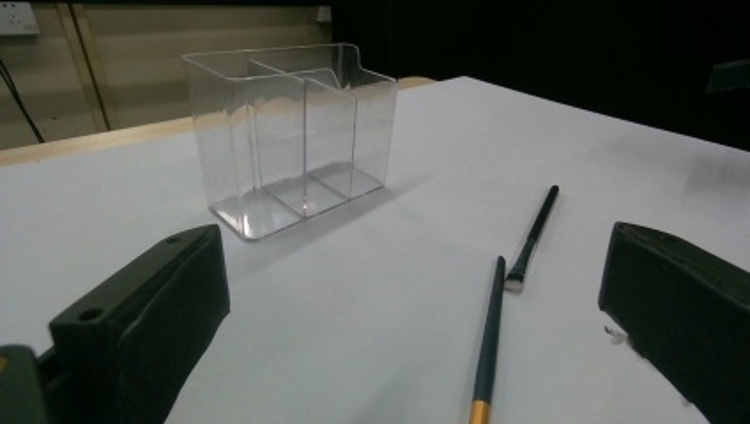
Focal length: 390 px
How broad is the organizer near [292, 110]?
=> 5.2 inches
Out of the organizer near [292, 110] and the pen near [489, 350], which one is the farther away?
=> the organizer
